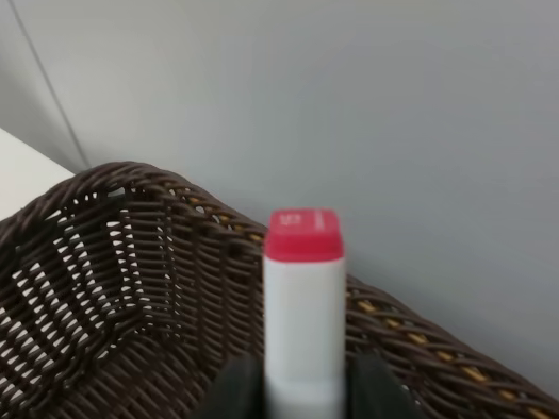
pixel (231, 10) depth (from camera): 26 centimeters
pixel (483, 118) observed depth: 20 centimeters
pixel (522, 151) to pixel (345, 21) straight line: 7 centimeters
camera proximity pixel (522, 151) vs pixel (187, 1): pixel (522, 151)
pixel (215, 104) depth estimate: 31 centimeters
range pixel (215, 104) to pixel (483, 118): 14 centimeters
line length pixel (187, 1) to pixel (231, 10): 3 centimeters
sensor-to-pixel (494, 71) distance: 19 centimeters
